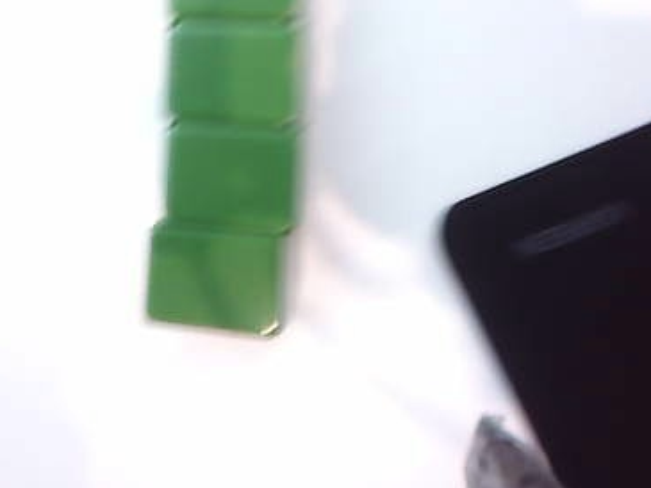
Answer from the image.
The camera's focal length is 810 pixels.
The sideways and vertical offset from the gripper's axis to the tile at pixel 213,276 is 0.004 m right and 0.082 m down.
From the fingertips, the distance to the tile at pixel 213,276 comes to 0.155 m.
